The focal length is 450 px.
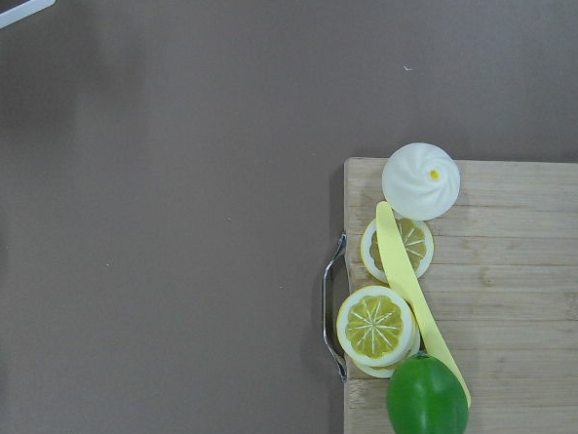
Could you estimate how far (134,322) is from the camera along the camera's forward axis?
0.358m

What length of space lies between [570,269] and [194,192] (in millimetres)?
317

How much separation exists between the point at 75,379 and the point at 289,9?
0.350 meters

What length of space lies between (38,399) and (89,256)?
0.375 ft

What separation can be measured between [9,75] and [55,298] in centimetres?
18.5

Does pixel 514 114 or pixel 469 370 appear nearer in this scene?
pixel 469 370

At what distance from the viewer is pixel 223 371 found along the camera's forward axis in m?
0.360

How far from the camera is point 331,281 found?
374mm

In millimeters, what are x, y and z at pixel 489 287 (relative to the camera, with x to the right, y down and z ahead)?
(163, 57, 369)

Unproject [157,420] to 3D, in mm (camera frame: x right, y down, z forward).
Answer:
(-102, 159, 353)

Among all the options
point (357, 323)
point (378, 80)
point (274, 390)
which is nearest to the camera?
point (357, 323)

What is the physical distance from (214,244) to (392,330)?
0.154 meters

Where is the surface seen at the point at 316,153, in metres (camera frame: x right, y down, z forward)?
(0.023, -0.053, 0.382)

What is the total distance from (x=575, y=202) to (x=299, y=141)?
9.35 inches

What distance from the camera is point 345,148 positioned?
0.384 m

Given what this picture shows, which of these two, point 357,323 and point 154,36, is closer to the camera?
point 357,323

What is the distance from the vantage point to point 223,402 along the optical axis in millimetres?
358

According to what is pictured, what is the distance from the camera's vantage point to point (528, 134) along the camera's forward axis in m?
0.399

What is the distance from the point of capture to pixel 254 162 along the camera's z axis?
0.377 meters

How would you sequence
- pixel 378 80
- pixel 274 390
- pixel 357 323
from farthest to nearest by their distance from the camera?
pixel 378 80, pixel 274 390, pixel 357 323

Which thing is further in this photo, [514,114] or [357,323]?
[514,114]

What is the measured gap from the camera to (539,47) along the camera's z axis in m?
0.407

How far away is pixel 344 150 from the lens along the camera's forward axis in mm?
384
